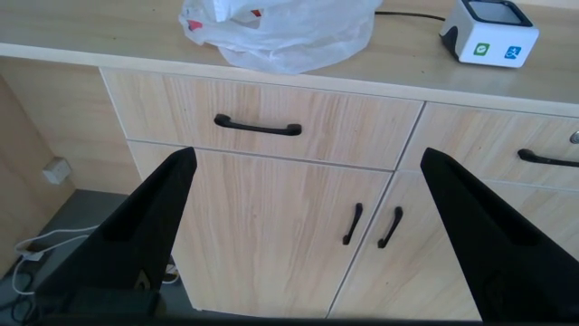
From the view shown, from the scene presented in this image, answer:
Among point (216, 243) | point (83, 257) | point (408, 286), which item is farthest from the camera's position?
point (408, 286)

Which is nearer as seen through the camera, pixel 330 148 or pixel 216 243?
pixel 330 148

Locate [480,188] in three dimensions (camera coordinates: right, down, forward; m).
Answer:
(0.064, 0.007, 0.102)

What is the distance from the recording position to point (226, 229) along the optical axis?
0.663 metres

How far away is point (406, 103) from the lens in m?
0.410

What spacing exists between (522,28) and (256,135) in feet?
1.346

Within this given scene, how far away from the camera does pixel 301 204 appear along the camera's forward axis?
57.8 centimetres

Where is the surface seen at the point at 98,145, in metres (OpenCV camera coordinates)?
(-0.776, -0.094, 1.186)

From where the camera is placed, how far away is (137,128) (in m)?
0.482

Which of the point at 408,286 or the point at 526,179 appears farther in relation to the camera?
the point at 408,286

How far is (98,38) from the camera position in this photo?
432 mm

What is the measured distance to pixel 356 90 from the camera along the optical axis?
0.399m

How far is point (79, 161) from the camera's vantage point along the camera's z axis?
1260 millimetres

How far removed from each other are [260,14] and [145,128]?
0.269 meters

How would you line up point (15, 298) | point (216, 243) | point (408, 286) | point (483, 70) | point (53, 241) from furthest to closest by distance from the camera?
point (53, 241) > point (15, 298) > point (408, 286) > point (216, 243) > point (483, 70)

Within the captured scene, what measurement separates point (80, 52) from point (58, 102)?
85.7 centimetres

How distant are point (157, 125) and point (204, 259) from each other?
0.420 metres

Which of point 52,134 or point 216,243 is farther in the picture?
point 52,134

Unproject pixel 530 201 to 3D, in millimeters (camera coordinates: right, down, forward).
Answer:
(413, 56, 524)

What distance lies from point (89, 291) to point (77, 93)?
1.220m

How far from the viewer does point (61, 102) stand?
3.456 ft

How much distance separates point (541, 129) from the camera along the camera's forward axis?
42.2 centimetres

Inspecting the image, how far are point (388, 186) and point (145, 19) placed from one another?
500mm
